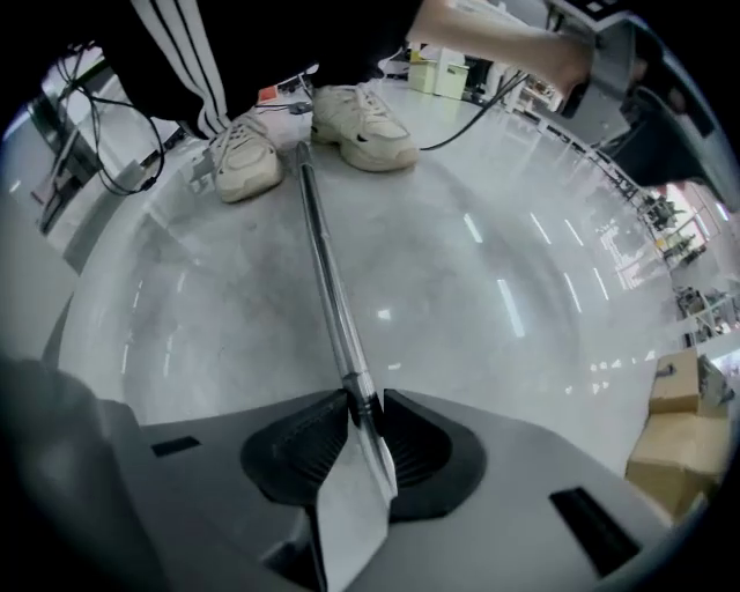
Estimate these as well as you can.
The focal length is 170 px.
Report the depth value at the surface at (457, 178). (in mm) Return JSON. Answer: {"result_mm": 286}
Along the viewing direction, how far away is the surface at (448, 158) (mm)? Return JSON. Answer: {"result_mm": 310}
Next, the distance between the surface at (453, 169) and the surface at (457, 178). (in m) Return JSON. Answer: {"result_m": 0.034}
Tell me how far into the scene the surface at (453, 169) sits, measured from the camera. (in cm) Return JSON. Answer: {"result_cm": 29.7}
